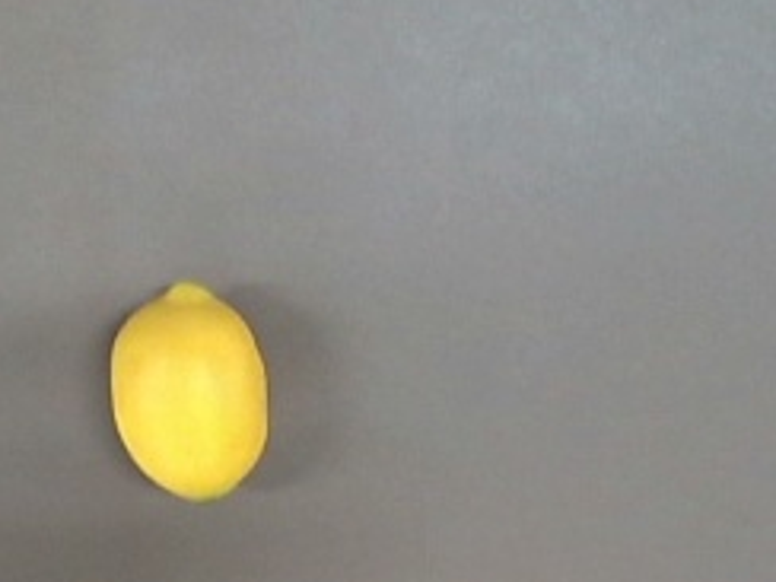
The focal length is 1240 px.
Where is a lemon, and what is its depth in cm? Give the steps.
Position in the image: (182, 360)
Edge pixels: (189, 284), (189, 497)
Size in the image = 497 - 284 = 213 px
True size ≈ 8.8 cm
Distance from the camera = focal length * true size / size in the image = 1240 * 8.8 / 213 = 51.2 cm
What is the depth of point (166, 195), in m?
0.533
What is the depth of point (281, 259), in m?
0.538
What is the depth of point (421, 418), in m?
0.551
